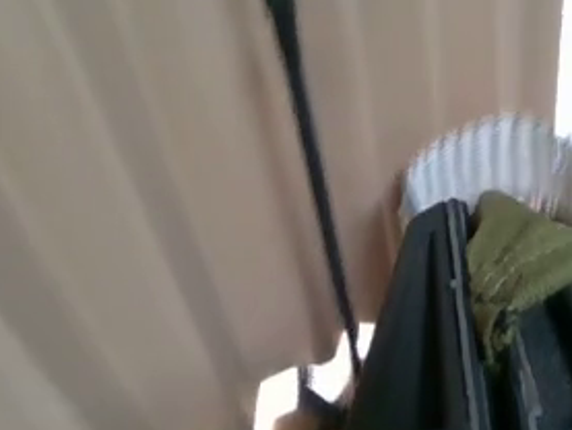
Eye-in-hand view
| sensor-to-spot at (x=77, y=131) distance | 84.3 cm. |
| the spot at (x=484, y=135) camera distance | 112.0 cm. |
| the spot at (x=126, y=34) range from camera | 85.5 cm. |
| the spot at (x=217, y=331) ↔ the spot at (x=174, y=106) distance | 37.4 cm. |
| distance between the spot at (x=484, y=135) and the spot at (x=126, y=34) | 58.5 cm. |
